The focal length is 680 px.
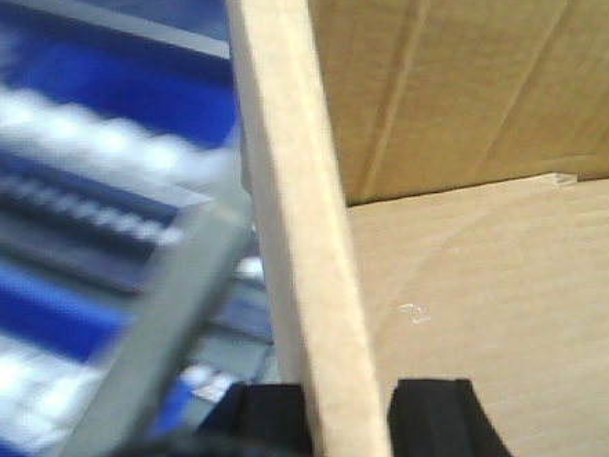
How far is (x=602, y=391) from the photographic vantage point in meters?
0.292

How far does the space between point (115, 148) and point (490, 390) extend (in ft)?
0.906

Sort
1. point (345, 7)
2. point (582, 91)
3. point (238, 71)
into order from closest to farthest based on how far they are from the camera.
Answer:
point (238, 71) → point (345, 7) → point (582, 91)

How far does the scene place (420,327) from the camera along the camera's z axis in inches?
12.44

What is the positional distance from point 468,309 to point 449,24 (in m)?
0.144

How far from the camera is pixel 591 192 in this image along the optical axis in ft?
1.043

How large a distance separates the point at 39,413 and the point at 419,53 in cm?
25.6

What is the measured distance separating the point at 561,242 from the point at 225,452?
263 mm

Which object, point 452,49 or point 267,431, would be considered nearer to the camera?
point 267,431

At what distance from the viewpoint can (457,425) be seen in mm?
95

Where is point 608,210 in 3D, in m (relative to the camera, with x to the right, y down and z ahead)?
(0.144, -0.009, 0.318)

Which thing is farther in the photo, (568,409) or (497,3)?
(568,409)

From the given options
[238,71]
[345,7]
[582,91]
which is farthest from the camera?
[582,91]

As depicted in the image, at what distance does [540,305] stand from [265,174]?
0.737 feet

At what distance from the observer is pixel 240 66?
13.7 centimetres

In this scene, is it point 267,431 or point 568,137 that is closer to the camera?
point 267,431

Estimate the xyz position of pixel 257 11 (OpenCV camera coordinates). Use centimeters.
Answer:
(-0.8, -3.7, 11.7)

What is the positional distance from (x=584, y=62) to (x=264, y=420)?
0.695 feet

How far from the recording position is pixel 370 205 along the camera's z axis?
0.315 m

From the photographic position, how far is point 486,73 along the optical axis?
263 millimetres

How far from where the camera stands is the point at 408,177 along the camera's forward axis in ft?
0.994

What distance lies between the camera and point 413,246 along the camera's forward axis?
1.076ft

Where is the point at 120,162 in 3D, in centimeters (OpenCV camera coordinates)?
(-11.5, -4.2, 43.5)
